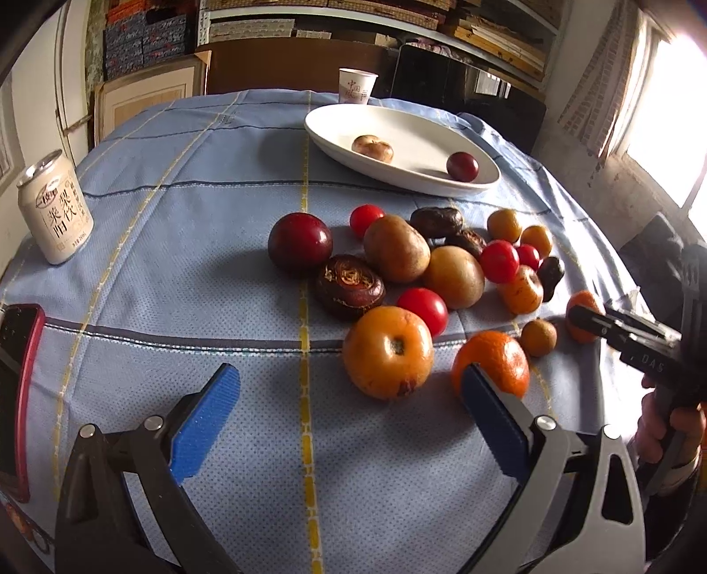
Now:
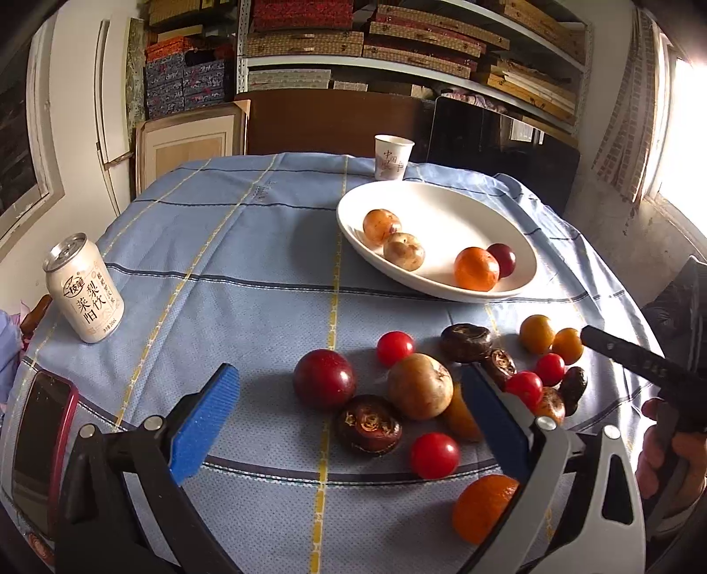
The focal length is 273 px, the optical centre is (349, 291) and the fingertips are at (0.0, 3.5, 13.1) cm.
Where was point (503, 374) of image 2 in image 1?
[475, 247]
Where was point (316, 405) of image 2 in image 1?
[292, 265]
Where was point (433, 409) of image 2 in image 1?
[414, 263]
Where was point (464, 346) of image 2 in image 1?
[435, 218]
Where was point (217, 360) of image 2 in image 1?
[189, 248]
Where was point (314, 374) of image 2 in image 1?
[289, 233]
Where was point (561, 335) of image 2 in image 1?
[529, 231]
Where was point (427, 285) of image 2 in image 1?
[395, 172]
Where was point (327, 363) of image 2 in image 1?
[302, 221]
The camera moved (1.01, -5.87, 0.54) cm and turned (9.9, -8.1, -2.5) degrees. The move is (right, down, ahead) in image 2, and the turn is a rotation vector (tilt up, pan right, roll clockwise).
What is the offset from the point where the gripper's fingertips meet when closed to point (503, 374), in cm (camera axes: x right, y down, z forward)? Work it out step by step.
Same point in image 1: (475, 247)
Lens distortion: too large to triangulate
Depth ≈ 17.5 cm
Right of the camera ≈ 11.6 cm
Down from the camera ≈ 6.3 cm
Offset = (right, down, depth) - fingertips = (11.6, 6.3, 17.5) - (0.0, 3.5, 13.1) = (11.6, 2.8, 4.4) cm
Would closing now pinch that exact spot? no
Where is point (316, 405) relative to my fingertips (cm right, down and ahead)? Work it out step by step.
Same point in image 1: (292, 265)
Lens distortion: too large to triangulate
Depth ≈ 15.6 cm
Right of the camera ≈ -2.1 cm
Down from the camera ≈ 7.0 cm
Offset = (right, down, depth) - fingertips = (-2.1, 7.0, 15.6) - (0.0, 3.5, 13.1) = (-2.1, 3.5, 2.5) cm
Would closing now pinch that exact spot? no
